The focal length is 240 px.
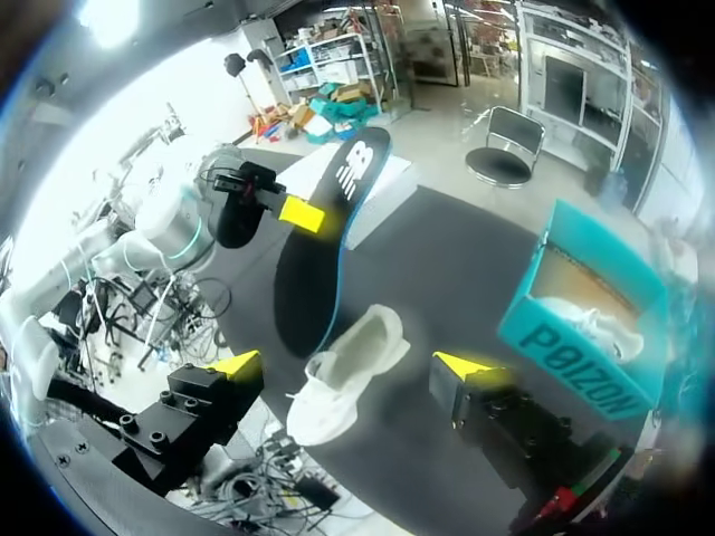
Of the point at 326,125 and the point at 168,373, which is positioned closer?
the point at 168,373

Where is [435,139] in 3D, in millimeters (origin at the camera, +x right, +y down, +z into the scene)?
(973, -1514, 2281)

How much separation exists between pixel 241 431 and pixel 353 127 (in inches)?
131.90

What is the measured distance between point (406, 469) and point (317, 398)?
208 mm

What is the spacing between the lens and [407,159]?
7.039 feet

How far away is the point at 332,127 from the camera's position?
2743 mm

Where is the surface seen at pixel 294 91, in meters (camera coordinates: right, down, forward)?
(-1.116, -3.591, 3.612)

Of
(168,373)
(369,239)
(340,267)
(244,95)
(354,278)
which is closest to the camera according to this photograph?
(340,267)

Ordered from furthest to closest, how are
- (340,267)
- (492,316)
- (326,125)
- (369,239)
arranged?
(326,125) > (369,239) > (492,316) > (340,267)

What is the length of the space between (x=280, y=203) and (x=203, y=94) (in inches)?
182.37

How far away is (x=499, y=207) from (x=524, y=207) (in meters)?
0.235

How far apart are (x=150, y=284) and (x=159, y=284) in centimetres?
15.9

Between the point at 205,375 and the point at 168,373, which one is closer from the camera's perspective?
the point at 205,375

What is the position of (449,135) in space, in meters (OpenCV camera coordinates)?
(1.173, -1.597, 2.279)

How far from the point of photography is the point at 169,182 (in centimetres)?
27.1

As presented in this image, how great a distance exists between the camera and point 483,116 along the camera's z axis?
2477 mm

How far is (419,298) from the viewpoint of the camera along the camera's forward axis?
0.469 m

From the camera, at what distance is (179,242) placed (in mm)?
323

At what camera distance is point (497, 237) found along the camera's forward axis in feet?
1.637

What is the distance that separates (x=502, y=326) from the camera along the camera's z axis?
354 millimetres

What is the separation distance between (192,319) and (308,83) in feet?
13.789

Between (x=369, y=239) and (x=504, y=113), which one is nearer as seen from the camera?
(x=369, y=239)

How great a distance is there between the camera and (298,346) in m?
0.249
